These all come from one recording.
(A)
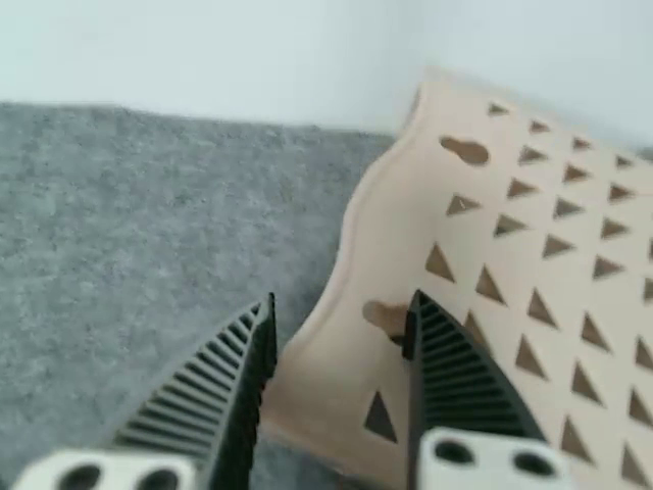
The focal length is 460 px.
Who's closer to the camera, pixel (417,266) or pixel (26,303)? pixel (417,266)
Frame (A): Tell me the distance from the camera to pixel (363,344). 14.2 cm
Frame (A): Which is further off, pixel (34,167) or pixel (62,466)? pixel (34,167)
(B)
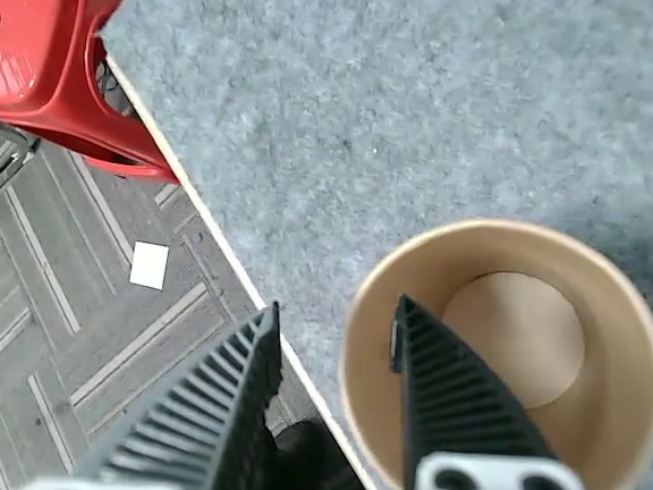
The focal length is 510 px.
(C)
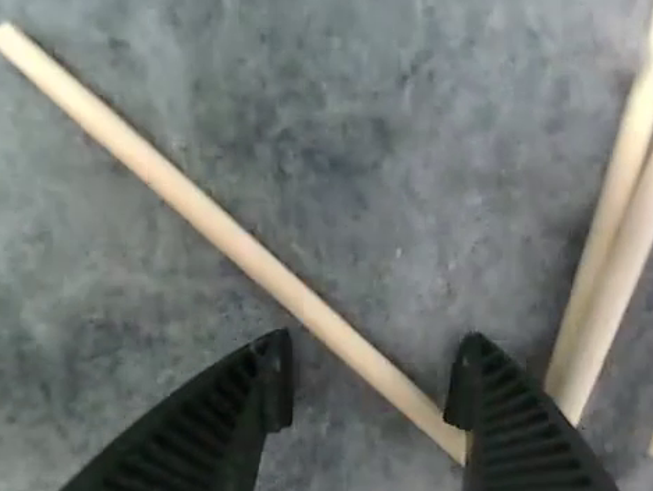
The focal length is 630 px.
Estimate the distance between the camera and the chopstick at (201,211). 12.0 cm
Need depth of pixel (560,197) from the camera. 12.8 cm
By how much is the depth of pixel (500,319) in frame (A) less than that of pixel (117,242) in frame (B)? 97.2 cm
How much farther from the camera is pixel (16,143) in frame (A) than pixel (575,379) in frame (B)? 3.5 cm
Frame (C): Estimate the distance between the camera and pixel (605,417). 13.8 cm
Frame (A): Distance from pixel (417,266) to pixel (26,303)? 15.2 cm
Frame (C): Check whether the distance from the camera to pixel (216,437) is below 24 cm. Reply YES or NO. YES
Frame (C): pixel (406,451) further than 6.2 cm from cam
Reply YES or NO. YES
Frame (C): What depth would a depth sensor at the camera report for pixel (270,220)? 12.5 cm
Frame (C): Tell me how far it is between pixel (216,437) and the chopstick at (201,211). 4.2 cm
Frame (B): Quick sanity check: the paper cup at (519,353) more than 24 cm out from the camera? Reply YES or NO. NO
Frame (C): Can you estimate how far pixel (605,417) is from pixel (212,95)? 10.6 cm
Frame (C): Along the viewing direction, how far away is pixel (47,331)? 12.5 cm
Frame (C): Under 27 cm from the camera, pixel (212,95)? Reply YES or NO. YES
